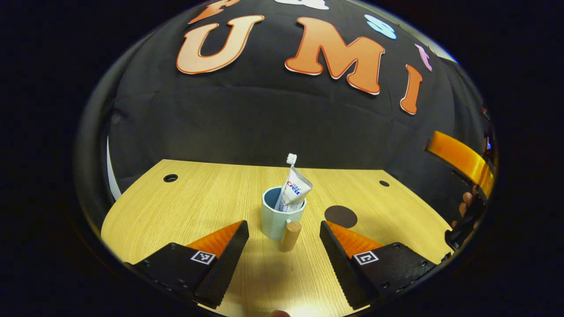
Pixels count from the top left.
<question>Does the wooden handle located at (290, 236) or the dark round coaster located at (340, 216) sit farther from the camera?</question>
<answer>The dark round coaster</answer>
<question>So which is further, the spot at (181, 105) or the pale blue cup located at (275, 220)?</question>
<answer>The spot at (181, 105)</answer>
<question>Can you see whether the spot at (236, 189) or the wooden desk located at (198, 207) is farther from the camera?</question>
<answer>The spot at (236, 189)</answer>
<question>From where this photo was taken, how far away is the spot at (231, 179)?</question>
<answer>454 mm</answer>
